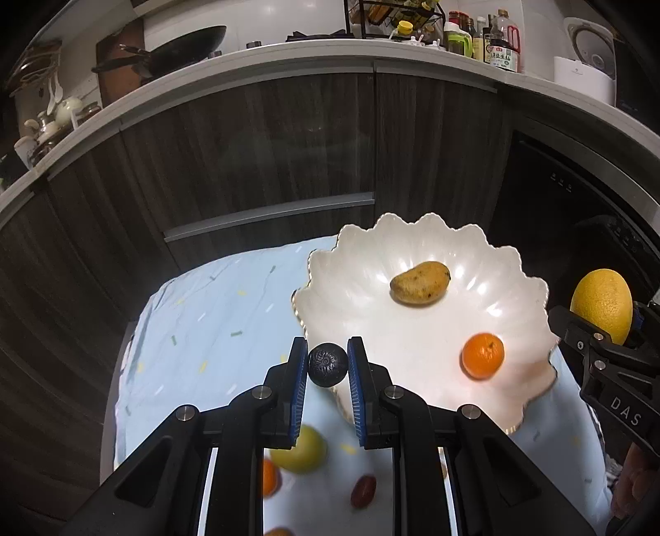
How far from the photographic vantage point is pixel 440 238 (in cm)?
31.3

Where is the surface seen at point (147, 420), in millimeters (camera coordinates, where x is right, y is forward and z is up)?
(-201, 197, -156)

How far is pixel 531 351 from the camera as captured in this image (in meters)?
0.193

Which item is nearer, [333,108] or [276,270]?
[276,270]

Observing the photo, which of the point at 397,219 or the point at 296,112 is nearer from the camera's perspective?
the point at 397,219

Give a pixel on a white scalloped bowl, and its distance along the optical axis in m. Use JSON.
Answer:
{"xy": [371, 313], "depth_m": 0.291}

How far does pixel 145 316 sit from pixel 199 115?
414 mm

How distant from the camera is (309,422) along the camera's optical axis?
0.693 feet

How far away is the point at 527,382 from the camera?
170mm

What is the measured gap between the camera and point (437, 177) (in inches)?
23.54

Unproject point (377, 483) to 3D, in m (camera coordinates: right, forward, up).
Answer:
(0.044, 0.165, -0.176)

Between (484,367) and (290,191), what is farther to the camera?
(290,191)

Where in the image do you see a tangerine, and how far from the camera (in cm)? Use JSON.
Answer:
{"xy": [483, 355], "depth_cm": 20.1}

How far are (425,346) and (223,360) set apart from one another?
0.225 metres

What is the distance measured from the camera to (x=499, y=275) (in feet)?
0.883

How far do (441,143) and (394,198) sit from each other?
20.2 centimetres

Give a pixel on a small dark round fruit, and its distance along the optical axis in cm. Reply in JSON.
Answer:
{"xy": [328, 367], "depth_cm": 11.0}

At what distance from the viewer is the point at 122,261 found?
60.2 cm

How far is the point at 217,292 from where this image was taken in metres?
0.333

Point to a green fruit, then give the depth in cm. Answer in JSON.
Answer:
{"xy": [302, 451], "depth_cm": 16.2}

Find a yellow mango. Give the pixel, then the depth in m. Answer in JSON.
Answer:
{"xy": [420, 282], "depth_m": 0.273}

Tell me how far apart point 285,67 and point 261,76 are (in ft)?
0.172

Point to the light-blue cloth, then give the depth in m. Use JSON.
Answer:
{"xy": [206, 329], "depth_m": 0.290}
